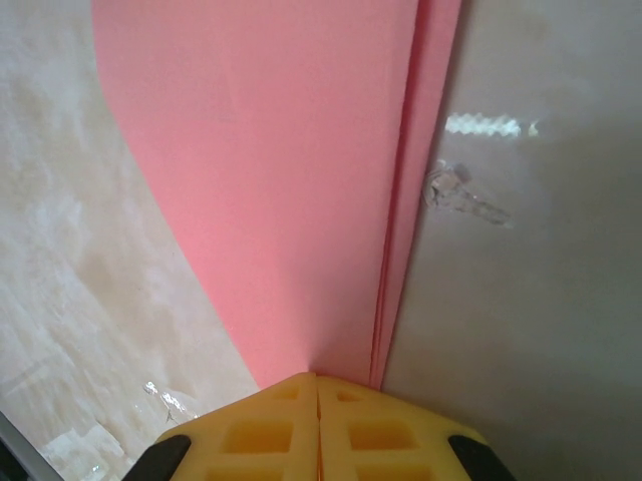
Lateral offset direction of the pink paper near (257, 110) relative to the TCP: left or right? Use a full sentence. To reach the pink paper near (257, 110), the hand has to go left.
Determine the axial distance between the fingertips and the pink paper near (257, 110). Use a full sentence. Counting only the direction the gripper points, the pink paper near (257, 110) is ahead of the jaw tips by 1.2 cm.
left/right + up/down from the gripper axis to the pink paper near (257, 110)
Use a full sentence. The alignment correction needed for the pink paper near (257, 110) in the gripper's frame is 1.3 cm left and 6.3 cm up.
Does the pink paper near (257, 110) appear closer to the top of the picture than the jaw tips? Yes.
